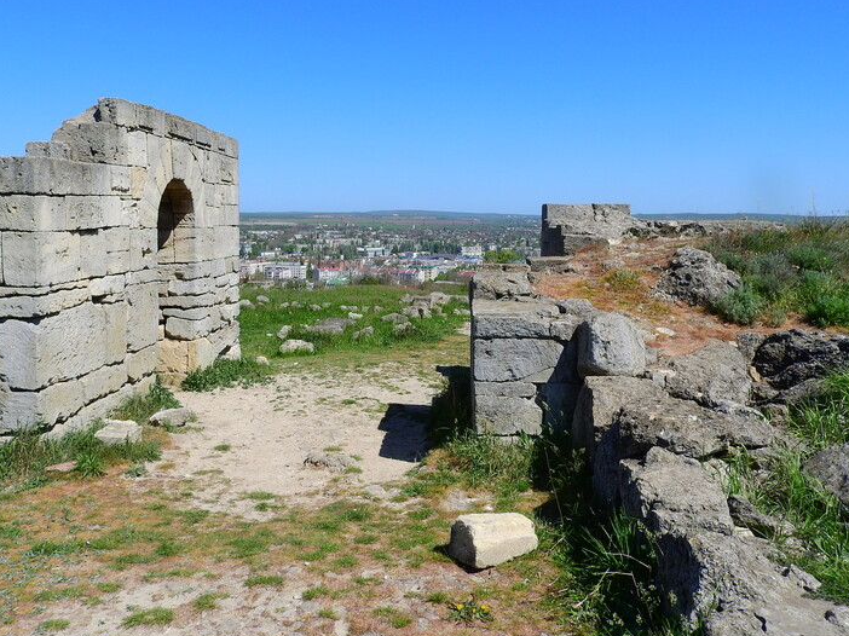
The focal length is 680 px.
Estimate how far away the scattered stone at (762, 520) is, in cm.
382.0
